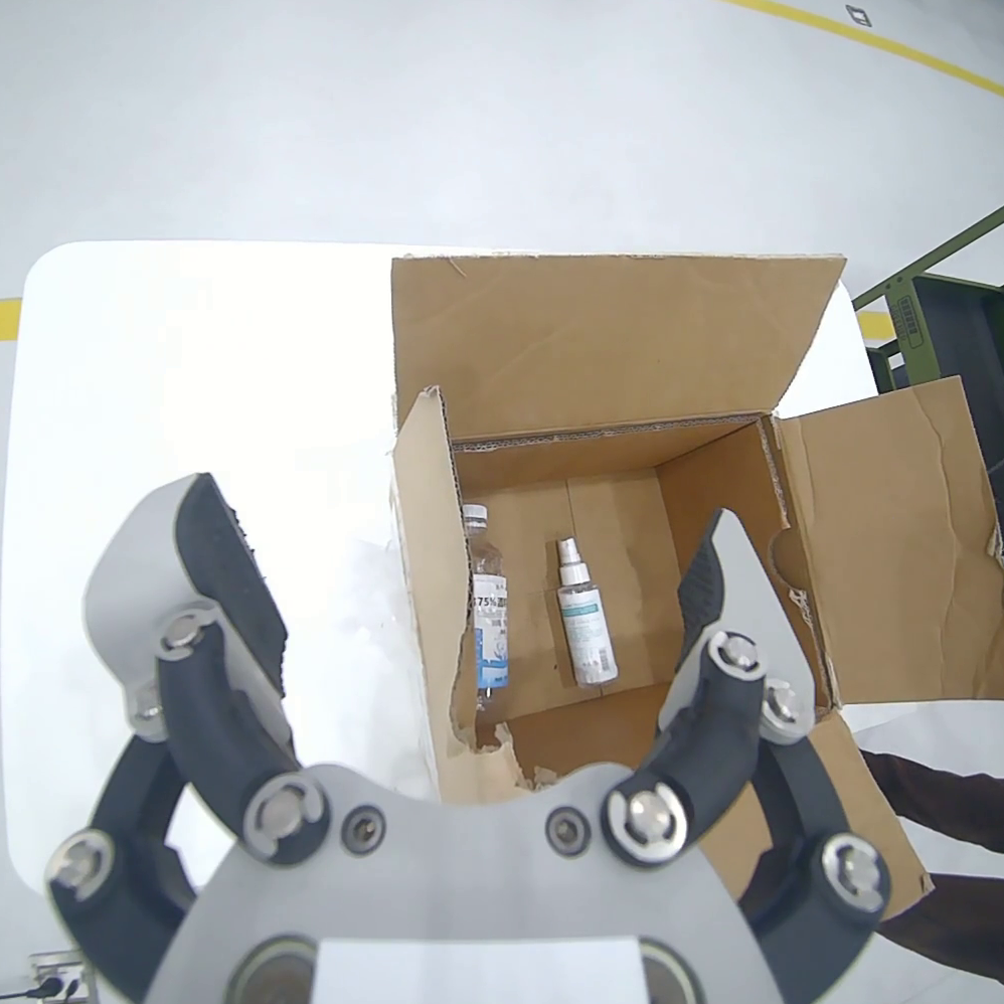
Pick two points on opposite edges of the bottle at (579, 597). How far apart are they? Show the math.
Actual span ≈ 13.7 cm
Edge pixels: (566, 539), (599, 684)
Span in the image = √((599 - 566)² + (684 - 539)²) = 149 px
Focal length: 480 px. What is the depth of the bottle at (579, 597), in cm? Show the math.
Distance = focal length · actual span / span in the image = 480 · 13.7 / 149 = 44.1 cm
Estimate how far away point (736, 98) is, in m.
1.64
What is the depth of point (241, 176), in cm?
117.4
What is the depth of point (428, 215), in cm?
127.3
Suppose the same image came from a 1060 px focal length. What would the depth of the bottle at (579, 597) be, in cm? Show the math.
Distance = focal length · actual span / span in the image = 1060 · 13.7 / 149 = 97.5 cm
